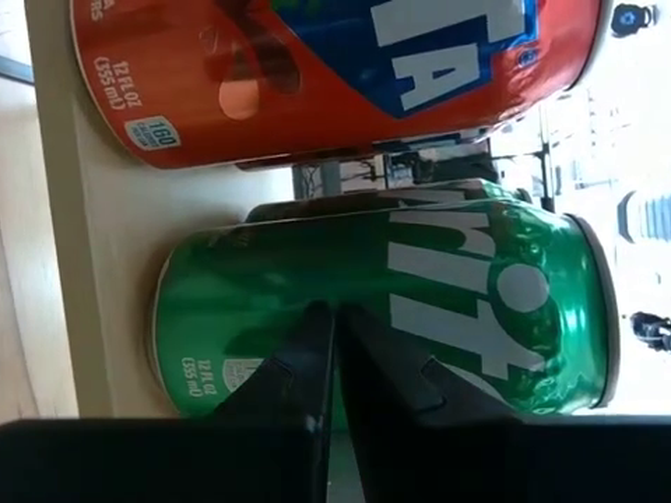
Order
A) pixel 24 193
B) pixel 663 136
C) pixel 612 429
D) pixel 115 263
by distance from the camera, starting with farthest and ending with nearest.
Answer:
1. pixel 663 136
2. pixel 24 193
3. pixel 115 263
4. pixel 612 429

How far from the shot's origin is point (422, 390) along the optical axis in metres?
0.066

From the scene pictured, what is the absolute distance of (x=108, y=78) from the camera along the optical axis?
0.343 ft

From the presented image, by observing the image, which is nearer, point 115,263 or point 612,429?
point 612,429

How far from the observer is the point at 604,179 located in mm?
3769

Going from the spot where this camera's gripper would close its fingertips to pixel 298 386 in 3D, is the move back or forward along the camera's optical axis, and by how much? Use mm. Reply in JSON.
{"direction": "back", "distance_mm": 44}

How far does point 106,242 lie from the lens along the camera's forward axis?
116 mm

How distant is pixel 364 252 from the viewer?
119 millimetres

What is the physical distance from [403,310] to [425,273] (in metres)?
0.011

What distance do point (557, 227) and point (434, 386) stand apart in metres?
0.071

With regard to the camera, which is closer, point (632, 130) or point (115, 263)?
point (115, 263)

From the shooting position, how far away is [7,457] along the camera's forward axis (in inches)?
1.34

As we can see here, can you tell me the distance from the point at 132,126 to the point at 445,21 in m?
0.078

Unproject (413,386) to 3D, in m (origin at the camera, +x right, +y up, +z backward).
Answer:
(0.011, -0.020, -0.067)

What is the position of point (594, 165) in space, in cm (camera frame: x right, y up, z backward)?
(208.3, 69.4, -378.8)

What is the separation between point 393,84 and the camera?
0.102 m

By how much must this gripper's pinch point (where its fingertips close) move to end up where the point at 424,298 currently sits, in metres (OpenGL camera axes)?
(0.019, 0.006, -0.002)

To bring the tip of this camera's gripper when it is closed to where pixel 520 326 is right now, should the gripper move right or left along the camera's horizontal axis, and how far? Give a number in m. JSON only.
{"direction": "right", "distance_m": 0.040}

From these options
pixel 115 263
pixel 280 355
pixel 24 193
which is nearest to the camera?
pixel 280 355

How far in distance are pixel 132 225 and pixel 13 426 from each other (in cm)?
10.0

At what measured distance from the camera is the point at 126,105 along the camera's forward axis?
108 millimetres

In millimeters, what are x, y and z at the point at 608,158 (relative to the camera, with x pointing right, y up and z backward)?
(2155, 737, -3723)

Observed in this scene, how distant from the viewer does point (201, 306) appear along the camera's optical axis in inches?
4.78

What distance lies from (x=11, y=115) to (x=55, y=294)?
11.0cm

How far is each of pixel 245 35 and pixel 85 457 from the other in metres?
0.090

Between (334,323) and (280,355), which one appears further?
(334,323)

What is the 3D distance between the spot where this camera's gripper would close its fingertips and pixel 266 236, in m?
0.037
